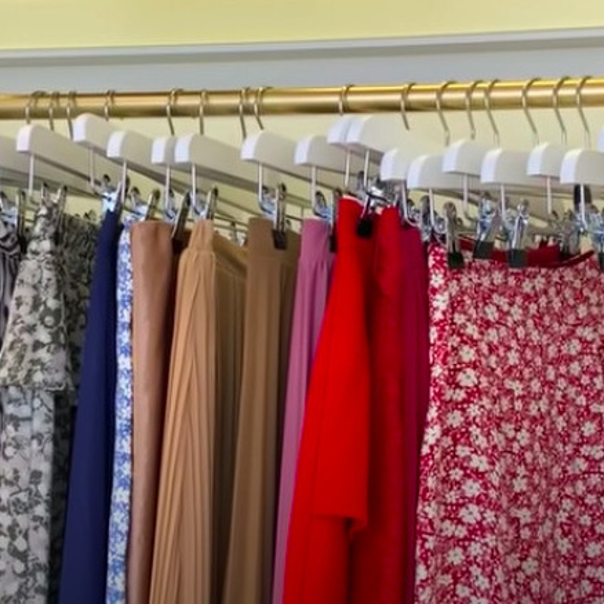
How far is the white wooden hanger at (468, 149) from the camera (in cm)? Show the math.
Opposite edges: (479, 82), (448, 173)
Physical size ≈ 9.5 cm
Size in pixels = √((479 - 448)² + (173 - 82)²) = 96 px
Focal length ≈ 1000 px
Depth = focal length · physical size / size in pixels = 1000 · 9.5 / 96 = 99.0 cm
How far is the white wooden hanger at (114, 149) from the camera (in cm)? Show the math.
Opposite edges: (71, 131), (166, 171)
Physical size ≈ 11.7 cm
Size in pixels = √((166 - 71)² + (171 - 131)²) = 103 px
Depth = focal length · physical size / size in pixels = 1000 · 11.7 / 103 = 113.6 cm
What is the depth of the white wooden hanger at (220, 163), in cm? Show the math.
Opposite edges: (174, 146), (256, 177)
Physical size ≈ 10.2 cm
Size in pixels = √((256 - 174)² + (177 - 146)²) = 88 px
Depth = focal length · physical size / size in pixels = 1000 · 10.2 / 88 = 115.9 cm
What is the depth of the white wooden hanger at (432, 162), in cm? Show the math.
Opposite edges: (441, 84), (453, 192)
Physical size ≈ 10.9 cm
Size in pixels = √((453 - 441)² + (192 - 84)²) = 109 px
Depth = focal length · physical size / size in pixels = 1000 · 10.9 / 109 = 100.0 cm
